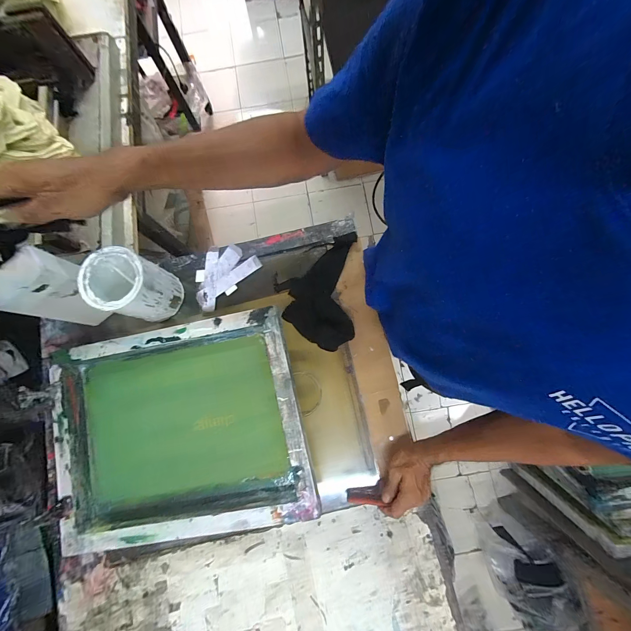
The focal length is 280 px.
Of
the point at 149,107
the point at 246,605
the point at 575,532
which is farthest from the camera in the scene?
the point at 149,107

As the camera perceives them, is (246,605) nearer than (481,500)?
Yes

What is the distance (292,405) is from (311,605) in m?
0.365

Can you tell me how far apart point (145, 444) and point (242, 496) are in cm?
21.3

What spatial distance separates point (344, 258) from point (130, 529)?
63.4cm

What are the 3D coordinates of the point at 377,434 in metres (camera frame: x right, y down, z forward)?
(0.124, 0.236, 0.553)

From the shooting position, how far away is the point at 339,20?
37.40 inches

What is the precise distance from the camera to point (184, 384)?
550 millimetres

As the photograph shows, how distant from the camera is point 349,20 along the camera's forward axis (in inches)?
37.91

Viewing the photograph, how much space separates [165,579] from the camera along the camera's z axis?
1.682ft

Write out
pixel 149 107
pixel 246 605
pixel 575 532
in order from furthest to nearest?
pixel 149 107
pixel 575 532
pixel 246 605

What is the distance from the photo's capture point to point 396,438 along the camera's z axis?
54.3 centimetres

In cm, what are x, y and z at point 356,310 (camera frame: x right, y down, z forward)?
(8.6, -1.2, 58.9)

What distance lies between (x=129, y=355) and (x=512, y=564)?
1435 millimetres

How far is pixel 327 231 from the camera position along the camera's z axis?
2.017 ft

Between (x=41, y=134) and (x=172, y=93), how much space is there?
853 mm

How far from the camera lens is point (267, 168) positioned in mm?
366

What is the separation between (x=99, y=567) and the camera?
0.517 m

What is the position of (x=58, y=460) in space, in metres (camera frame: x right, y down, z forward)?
(-0.472, 0.267, 0.513)

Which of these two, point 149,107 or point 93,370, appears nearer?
point 93,370

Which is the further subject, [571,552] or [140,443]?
[571,552]

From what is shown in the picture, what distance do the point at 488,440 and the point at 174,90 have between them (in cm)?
155.8

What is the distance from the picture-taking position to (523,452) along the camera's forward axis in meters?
0.392
